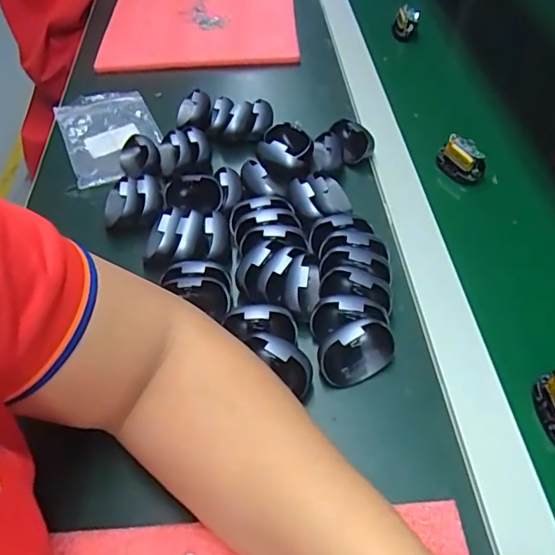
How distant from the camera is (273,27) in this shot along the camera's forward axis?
696 mm

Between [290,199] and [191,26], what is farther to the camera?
[191,26]

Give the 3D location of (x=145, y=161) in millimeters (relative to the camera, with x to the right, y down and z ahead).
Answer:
(-135, -119, 518)

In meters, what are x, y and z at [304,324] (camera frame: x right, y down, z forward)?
(0.021, 0.036, 0.399)

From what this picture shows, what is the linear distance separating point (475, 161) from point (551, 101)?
0.56 meters

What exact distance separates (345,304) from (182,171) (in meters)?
0.22

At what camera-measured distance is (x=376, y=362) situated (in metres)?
0.38

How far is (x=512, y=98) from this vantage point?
36.28 inches

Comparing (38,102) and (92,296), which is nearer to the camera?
(92,296)

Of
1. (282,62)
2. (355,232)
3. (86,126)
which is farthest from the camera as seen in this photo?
(282,62)

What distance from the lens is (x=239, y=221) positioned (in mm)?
445

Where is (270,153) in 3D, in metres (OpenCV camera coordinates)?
(-0.007, -0.125, 0.505)

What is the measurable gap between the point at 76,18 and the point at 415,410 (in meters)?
0.88

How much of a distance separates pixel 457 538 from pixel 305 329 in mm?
171

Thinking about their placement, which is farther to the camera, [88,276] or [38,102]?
[38,102]

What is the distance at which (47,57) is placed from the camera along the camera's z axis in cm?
93.2

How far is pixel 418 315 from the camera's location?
1.342 ft

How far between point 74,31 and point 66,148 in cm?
46.1

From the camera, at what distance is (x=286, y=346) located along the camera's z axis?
363 millimetres

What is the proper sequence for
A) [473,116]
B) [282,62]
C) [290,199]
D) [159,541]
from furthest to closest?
[473,116] > [282,62] > [290,199] > [159,541]

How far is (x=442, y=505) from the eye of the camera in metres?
0.31

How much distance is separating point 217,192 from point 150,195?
61 mm

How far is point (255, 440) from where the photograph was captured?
0.27m
